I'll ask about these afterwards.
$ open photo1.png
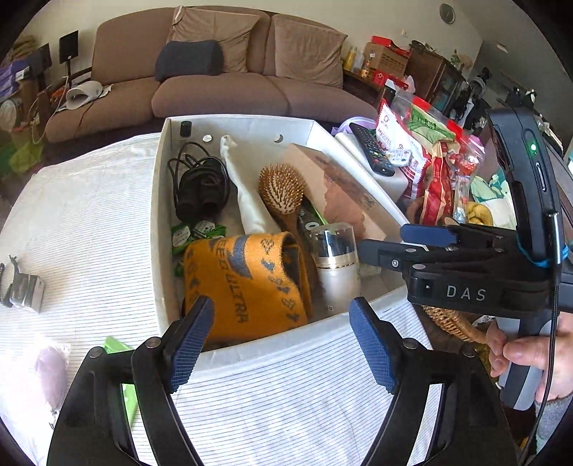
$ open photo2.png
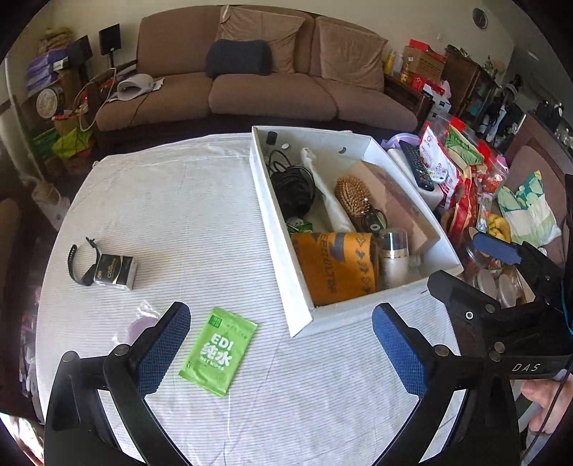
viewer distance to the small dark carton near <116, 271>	11.1 inches.
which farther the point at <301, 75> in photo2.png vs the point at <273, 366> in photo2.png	The point at <301, 75> in photo2.png.
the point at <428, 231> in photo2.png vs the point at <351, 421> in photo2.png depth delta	3.9 inches.
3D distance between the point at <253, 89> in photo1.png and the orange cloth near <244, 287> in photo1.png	39.6 inches.
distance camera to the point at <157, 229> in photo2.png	14.6 inches.
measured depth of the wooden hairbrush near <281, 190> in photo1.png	12.4 inches.
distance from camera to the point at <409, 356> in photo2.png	2.6 inches.
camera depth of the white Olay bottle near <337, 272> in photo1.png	8.5 inches.
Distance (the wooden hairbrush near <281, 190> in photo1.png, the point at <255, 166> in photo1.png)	2.9 inches.
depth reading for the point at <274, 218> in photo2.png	11.8 inches.
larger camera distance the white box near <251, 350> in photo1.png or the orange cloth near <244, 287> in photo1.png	The orange cloth.
